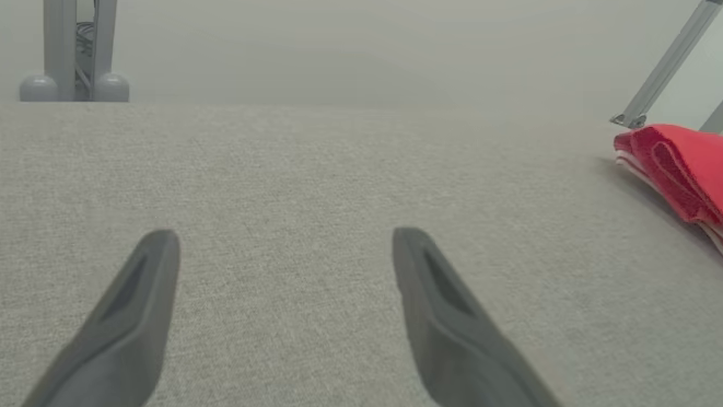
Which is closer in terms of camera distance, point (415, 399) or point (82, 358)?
point (82, 358)

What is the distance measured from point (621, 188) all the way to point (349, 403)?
342 mm

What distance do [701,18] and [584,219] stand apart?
83.5 centimetres

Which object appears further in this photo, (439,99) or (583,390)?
(439,99)

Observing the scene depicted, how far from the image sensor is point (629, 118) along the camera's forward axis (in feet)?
3.674

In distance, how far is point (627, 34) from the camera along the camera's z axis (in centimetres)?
96.6

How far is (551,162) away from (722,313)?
0.542 feet

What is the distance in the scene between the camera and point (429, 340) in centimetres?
8.3

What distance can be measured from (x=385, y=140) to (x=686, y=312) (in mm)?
214

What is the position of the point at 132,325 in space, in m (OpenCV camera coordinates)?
(-0.034, 0.018, 0.077)

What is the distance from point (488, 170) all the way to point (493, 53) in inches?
20.15

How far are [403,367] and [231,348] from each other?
71 millimetres

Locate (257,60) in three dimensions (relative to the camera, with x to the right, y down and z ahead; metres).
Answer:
(-0.135, -0.185, 0.680)

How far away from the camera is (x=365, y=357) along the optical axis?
0.219 m

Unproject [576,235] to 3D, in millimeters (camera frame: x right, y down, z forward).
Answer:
(136, 21, 359)

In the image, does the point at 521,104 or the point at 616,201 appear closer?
the point at 616,201

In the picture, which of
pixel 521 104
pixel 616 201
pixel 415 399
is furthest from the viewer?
pixel 521 104

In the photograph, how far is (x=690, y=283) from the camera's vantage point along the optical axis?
0.359m

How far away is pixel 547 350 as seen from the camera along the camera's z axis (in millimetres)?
260

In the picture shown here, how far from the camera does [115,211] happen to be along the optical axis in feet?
0.786

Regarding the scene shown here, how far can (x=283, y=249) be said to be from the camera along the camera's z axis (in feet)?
0.835

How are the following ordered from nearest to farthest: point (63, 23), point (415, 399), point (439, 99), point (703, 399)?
point (415, 399), point (703, 399), point (63, 23), point (439, 99)

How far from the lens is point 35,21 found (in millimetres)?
514
